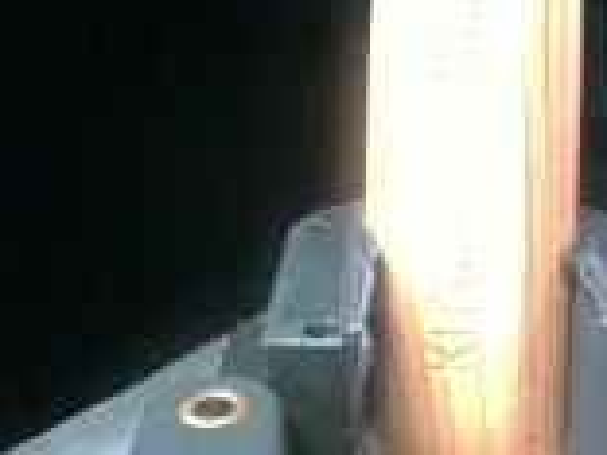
I'd like the distance from the camera to the surface at (x=531, y=340). Give it in feet. Reply in plain English. It's 0.3 ft away.
I'd like the distance from the camera to the surface at (x=270, y=138). Give it in feet. Reply in plain English. It's 4.9 ft away.
I'd like the distance from the camera to the surface at (x=71, y=383). Give it in feet. Reply in plain English. It's 4.6 ft away.
I'd like the distance from the camera to the surface at (x=309, y=25). Give it in feet. Reply in plain English. It's 4.9 ft away.
I'd like the distance from the camera to the surface at (x=36, y=169). Give it in feet. Reply in plain English. It's 4.1 ft away.
